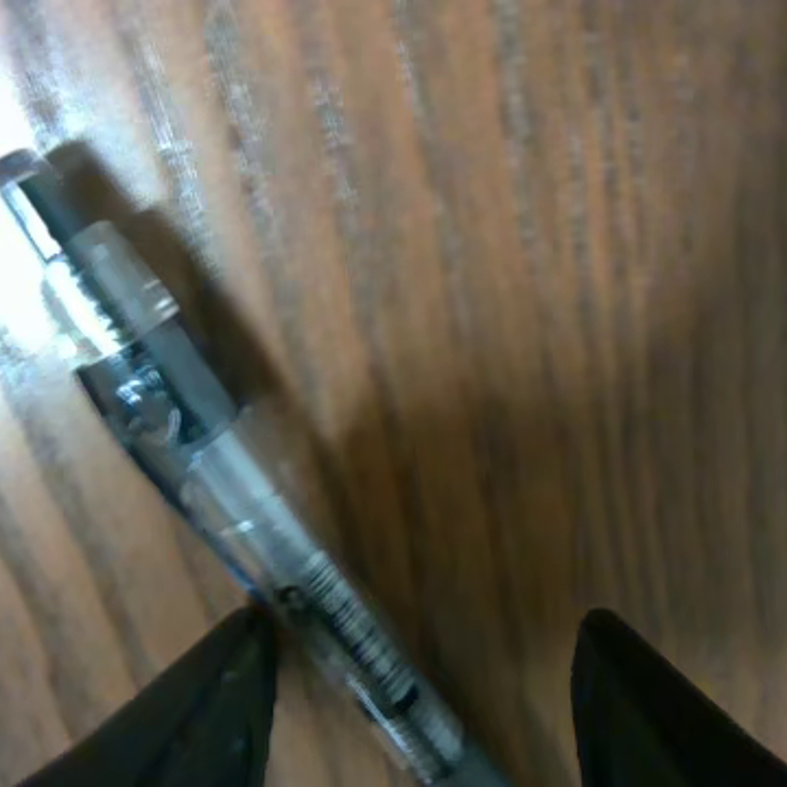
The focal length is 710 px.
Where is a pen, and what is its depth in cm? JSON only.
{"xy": [182, 425], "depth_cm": 7.9}
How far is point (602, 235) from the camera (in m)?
0.081
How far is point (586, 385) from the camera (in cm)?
8.8
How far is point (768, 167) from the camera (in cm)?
8.0
